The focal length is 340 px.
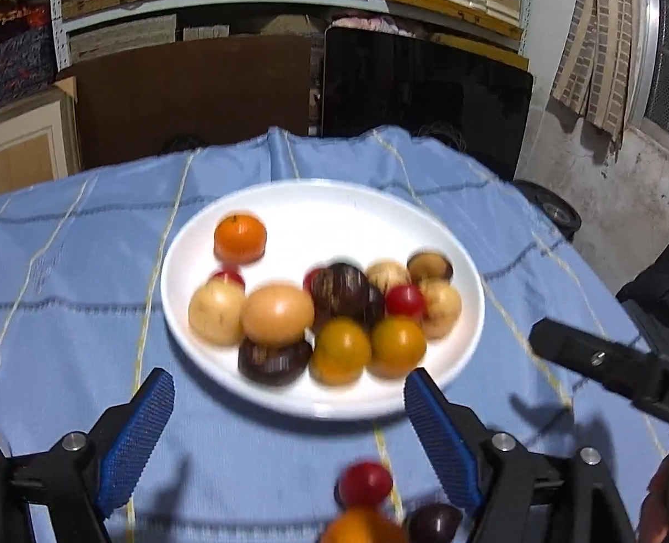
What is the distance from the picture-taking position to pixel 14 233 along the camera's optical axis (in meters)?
0.289

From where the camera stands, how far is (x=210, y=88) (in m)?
0.966

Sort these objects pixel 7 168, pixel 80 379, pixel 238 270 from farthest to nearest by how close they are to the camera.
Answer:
pixel 7 168 → pixel 238 270 → pixel 80 379

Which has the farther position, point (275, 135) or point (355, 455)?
point (275, 135)

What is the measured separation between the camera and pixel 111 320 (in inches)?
8.99

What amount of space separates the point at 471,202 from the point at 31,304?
53.1cm

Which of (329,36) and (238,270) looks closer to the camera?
(238,270)

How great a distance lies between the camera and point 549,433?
0.637ft

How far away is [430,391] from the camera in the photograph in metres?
0.098

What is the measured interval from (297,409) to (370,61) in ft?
3.775

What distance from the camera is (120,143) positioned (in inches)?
37.13

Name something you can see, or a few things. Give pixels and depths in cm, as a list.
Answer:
- dark fruit (433,527): 13.6 cm
- brown board (194,92): 95.4 cm
- red tomato (364,483): 15.0 cm
- black panel (425,87): 110.2 cm
- white plate (404,208): 34.0 cm

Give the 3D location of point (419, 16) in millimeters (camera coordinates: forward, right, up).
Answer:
(1018, 370, 986)

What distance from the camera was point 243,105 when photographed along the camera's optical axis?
3.411 ft

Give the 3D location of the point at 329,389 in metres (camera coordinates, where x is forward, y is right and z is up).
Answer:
(0.207, -0.002, -0.075)

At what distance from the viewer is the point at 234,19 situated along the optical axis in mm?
916

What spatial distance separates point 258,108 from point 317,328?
106.6 cm

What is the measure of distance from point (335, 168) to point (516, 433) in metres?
0.381
